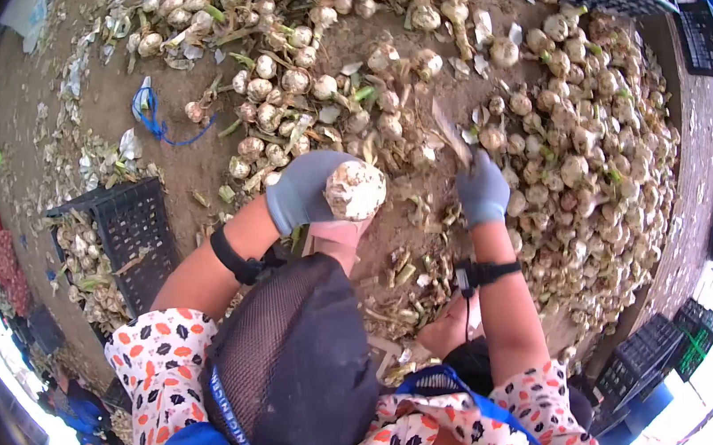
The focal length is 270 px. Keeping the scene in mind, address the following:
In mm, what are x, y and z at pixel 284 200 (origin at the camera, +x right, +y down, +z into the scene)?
(-81, -24, 298)

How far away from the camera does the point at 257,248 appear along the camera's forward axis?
1.013 ft

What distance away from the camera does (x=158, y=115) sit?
0.48 metres

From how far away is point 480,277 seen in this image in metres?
0.38

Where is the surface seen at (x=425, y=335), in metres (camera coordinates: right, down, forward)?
(0.171, 0.286, 0.633)

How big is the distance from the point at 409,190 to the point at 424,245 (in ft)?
0.47

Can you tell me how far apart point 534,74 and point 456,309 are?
22.58 inches

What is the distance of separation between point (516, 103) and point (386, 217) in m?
0.36

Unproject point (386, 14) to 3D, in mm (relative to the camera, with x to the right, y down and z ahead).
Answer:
(52, -393, 406)

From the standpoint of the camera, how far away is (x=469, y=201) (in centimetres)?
41.9

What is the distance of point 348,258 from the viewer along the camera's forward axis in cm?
49.9

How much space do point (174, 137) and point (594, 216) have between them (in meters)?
0.96

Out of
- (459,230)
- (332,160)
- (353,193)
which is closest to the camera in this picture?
(353,193)

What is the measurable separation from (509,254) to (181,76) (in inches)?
29.44

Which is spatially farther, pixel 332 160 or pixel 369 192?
pixel 332 160

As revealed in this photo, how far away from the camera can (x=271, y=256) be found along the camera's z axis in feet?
1.14

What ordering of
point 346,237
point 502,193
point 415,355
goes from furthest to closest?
point 415,355 → point 346,237 → point 502,193

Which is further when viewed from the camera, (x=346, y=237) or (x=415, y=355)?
(x=415, y=355)

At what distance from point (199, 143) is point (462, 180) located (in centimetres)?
53.7

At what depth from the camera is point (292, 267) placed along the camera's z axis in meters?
0.29

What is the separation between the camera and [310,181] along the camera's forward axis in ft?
0.99

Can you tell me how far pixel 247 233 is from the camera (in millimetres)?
305

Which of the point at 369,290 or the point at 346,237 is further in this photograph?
the point at 369,290
